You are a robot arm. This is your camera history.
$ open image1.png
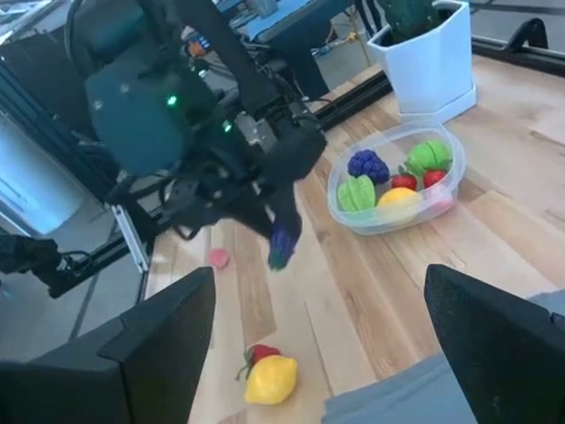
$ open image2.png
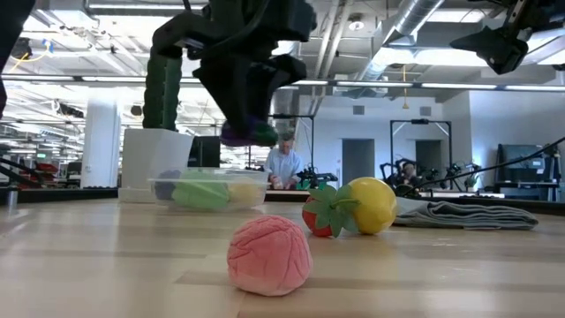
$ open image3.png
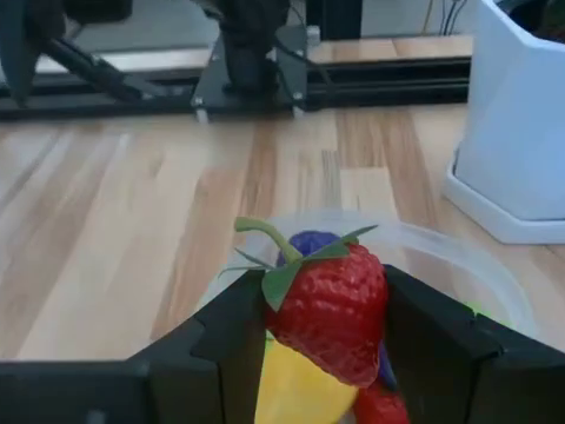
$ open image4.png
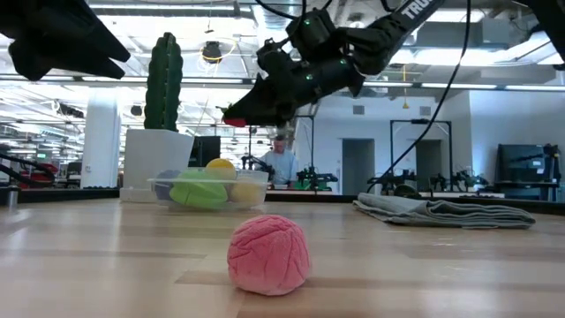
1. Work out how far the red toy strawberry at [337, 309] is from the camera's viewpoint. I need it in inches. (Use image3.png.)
3.4
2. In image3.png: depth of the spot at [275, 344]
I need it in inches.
6.9
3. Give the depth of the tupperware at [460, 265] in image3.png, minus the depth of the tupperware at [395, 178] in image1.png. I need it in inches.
-10.1
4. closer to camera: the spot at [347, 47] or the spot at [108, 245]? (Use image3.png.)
spot at [108, 245]
